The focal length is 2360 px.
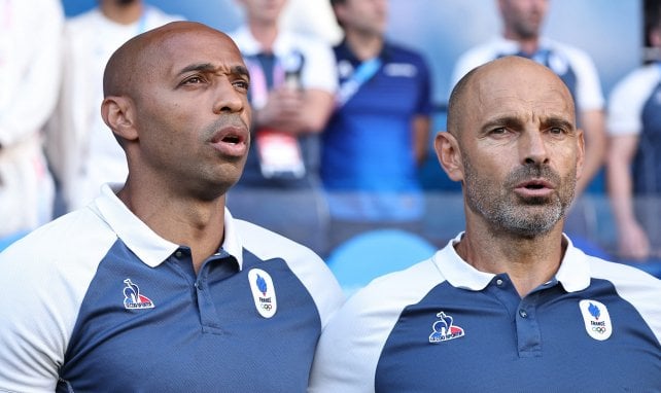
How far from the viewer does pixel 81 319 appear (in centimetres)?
549

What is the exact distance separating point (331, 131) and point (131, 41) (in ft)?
13.7

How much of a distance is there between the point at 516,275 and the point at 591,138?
209 inches

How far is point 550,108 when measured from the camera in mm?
5895

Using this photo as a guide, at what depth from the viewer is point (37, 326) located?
5402 millimetres

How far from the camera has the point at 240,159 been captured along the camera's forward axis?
590 centimetres

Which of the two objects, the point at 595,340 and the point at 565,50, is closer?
the point at 595,340

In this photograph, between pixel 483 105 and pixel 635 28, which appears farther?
pixel 635 28

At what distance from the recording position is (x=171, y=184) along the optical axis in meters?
6.04

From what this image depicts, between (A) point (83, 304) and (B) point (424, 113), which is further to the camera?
(B) point (424, 113)

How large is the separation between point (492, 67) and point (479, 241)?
1.56ft

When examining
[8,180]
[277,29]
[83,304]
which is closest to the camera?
[83,304]

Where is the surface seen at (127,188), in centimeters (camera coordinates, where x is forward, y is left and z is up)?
(620, 53, 2)

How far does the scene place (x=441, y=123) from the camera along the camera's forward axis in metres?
10.6

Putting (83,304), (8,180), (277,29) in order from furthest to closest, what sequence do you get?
1. (277,29)
2. (8,180)
3. (83,304)

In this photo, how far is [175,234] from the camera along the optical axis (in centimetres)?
598

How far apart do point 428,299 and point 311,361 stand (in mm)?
371

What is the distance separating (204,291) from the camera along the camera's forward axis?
577cm

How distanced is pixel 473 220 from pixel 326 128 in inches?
175

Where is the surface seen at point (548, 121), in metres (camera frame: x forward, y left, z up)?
(5.87, -0.54, 0.19)

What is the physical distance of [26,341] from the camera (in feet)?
17.7

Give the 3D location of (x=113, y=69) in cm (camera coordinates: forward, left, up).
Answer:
(625, 58, 34)

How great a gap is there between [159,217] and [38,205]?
315 centimetres
